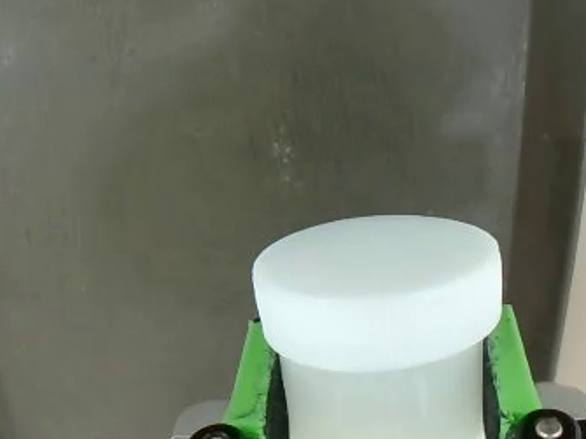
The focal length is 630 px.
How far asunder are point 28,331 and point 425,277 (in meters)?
0.218

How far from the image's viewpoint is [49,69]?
234 millimetres

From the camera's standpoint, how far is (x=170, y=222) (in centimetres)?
25.4

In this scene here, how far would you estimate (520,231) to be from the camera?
25.0 cm

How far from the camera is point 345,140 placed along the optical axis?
0.240 meters

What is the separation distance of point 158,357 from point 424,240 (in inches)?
6.87

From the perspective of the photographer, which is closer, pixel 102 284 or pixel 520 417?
pixel 520 417

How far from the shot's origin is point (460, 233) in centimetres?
14.1

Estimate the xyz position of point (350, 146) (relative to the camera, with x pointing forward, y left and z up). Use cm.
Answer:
(24.1, -2.2, 2.8)

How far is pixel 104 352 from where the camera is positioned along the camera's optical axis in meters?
0.278

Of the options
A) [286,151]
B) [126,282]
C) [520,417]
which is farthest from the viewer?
[126,282]

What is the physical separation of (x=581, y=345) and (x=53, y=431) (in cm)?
26.3

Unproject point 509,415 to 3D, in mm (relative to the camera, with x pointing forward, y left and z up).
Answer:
(108, -39, -36)

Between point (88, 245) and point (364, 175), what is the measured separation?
11.9 centimetres

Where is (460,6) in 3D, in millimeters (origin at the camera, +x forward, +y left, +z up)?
(220, -61, 79)

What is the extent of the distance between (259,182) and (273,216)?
0.015 meters

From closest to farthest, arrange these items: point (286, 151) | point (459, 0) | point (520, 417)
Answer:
point (520, 417)
point (459, 0)
point (286, 151)

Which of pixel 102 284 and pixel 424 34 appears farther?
pixel 102 284

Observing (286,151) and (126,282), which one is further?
(126,282)

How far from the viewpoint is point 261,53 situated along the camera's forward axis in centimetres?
22.9

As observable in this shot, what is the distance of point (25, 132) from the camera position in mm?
243

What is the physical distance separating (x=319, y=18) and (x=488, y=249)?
127 millimetres

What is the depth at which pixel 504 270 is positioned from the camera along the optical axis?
257mm
